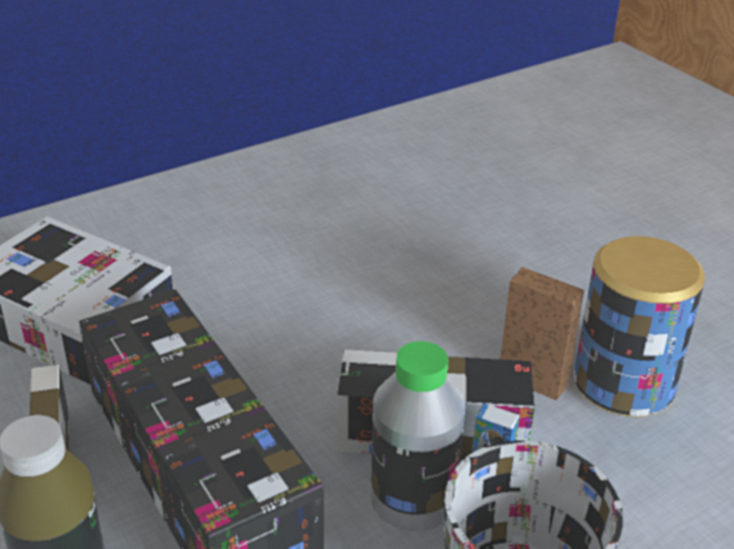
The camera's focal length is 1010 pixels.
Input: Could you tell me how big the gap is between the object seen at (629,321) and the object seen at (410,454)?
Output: Roughly 0.127 m.
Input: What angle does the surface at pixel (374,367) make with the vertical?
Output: Roughly 90°.
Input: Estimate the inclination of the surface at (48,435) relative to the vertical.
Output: Roughly 90°.
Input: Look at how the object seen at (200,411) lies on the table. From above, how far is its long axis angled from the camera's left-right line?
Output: Roughly 59°.
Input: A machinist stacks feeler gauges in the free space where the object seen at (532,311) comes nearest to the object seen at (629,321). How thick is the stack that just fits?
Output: Roughly 0.005 m.
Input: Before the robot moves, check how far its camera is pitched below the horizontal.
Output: Roughly 37°.
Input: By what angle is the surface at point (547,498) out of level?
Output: Roughly 85°.
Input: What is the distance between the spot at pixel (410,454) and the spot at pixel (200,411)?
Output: Roughly 0.131 m.
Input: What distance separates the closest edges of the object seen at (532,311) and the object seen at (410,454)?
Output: Roughly 0.105 m.
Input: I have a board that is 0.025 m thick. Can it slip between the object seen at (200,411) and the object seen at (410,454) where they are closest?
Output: Yes.
